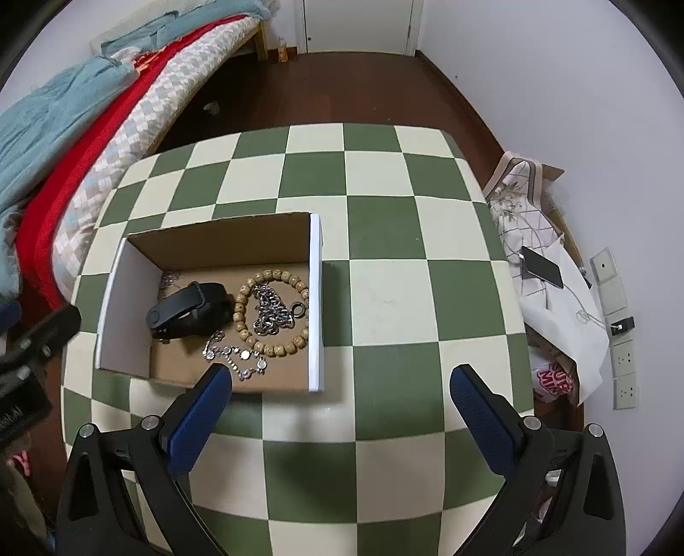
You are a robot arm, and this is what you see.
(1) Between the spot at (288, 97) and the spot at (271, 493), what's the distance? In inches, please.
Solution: 58
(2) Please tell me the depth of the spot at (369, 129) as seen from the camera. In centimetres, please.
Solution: 31
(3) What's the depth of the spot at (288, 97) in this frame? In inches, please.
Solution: 42
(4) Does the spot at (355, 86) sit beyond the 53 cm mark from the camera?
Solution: Yep.
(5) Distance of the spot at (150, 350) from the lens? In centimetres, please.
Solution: 20
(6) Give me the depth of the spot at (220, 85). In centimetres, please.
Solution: 118
